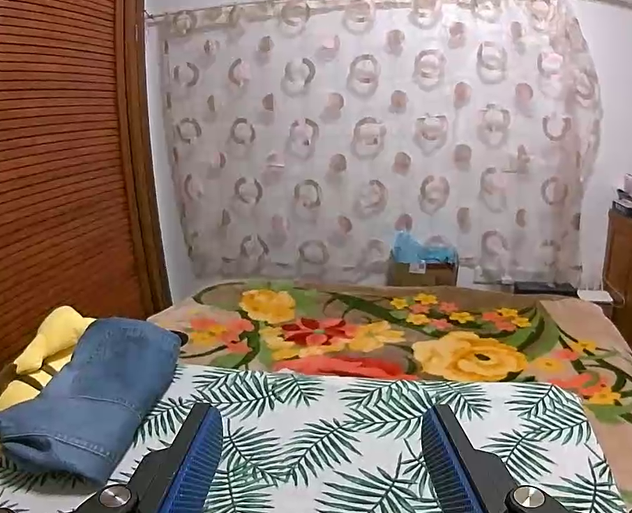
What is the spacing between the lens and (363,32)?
1.867m

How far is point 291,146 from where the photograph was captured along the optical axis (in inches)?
81.34

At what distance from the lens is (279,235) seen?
7.168ft

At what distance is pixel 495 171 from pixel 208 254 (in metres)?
1.447

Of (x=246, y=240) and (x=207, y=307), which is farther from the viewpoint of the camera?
(x=246, y=240)

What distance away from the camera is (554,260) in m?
1.898

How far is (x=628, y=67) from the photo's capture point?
1.587 metres

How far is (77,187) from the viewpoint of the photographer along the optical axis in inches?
44.06

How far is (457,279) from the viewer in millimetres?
1942

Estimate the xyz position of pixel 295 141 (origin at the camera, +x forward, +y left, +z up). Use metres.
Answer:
(2.054, 0.093, 0.534)

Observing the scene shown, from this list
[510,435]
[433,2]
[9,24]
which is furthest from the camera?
[433,2]

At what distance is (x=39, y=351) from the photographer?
731mm

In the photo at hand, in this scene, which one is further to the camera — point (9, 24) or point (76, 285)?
point (76, 285)

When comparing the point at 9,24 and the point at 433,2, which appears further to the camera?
the point at 433,2

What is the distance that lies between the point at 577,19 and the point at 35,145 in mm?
2114

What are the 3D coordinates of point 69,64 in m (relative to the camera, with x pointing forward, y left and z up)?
(1.020, 0.649, 0.543)

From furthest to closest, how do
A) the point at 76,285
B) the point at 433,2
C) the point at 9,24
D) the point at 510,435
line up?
the point at 433,2 → the point at 76,285 → the point at 9,24 → the point at 510,435

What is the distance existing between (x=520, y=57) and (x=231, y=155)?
140.7 cm

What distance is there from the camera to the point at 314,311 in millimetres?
1376

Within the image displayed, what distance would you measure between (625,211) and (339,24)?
1.512 metres

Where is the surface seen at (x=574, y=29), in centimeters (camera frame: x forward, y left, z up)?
(162.2, -113.6, 107.0)

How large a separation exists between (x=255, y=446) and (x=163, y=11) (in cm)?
226.9

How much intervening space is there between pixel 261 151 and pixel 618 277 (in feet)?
5.669
